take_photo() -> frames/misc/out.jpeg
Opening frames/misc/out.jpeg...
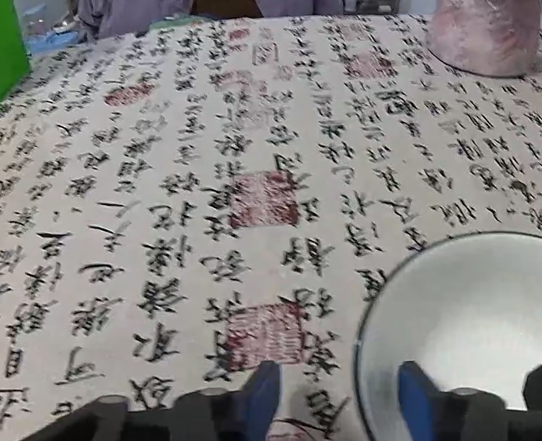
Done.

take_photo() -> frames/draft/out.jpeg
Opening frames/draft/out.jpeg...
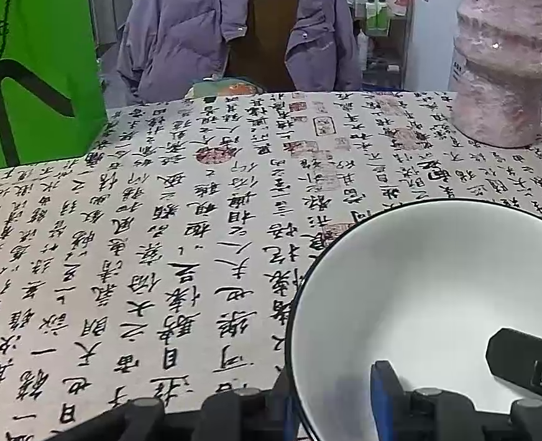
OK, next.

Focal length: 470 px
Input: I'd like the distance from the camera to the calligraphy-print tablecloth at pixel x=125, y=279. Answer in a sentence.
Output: The depth of the calligraphy-print tablecloth at pixel x=125, y=279 is 354 millimetres.
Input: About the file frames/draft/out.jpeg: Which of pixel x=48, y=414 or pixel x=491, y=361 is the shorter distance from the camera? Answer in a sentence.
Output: Weighing pixel x=48, y=414 against pixel x=491, y=361 for camera distance, the nearer is pixel x=491, y=361.
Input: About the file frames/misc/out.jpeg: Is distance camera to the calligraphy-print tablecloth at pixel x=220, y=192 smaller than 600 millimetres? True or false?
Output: True
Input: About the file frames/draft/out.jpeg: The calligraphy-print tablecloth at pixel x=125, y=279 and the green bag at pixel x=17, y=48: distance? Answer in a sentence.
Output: distance from the calligraphy-print tablecloth at pixel x=125, y=279 to the green bag at pixel x=17, y=48 is roughly 308 millimetres
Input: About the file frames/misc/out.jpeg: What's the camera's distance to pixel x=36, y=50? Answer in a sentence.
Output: The camera sees pixel x=36, y=50 at a depth of 2356 millimetres.
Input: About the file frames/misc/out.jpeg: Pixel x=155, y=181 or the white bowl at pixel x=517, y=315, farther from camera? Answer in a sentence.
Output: Checking pixel x=155, y=181 against the white bowl at pixel x=517, y=315, the farther from the camera turns out to be pixel x=155, y=181.
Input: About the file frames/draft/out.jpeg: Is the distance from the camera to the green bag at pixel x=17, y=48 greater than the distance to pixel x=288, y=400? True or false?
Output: True
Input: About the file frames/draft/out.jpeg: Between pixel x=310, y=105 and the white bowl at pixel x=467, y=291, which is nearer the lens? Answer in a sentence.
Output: In the comparison between the white bowl at pixel x=467, y=291 and pixel x=310, y=105, the closer to the camera is the white bowl at pixel x=467, y=291.
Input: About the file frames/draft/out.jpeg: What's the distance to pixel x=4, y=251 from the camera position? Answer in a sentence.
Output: The scene depth at pixel x=4, y=251 is 391 millimetres.
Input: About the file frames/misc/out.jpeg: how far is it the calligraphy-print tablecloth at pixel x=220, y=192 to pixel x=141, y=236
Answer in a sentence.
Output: The distance from the calligraphy-print tablecloth at pixel x=220, y=192 to pixel x=141, y=236 is 55 millimetres.
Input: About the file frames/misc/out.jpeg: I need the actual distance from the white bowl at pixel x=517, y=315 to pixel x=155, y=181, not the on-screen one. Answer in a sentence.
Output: The white bowl at pixel x=517, y=315 and pixel x=155, y=181 sit about 228 millimetres from each other.
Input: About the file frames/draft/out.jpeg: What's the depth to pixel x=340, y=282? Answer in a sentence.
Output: Pixel x=340, y=282 has a depth from the camera of 150 millimetres.
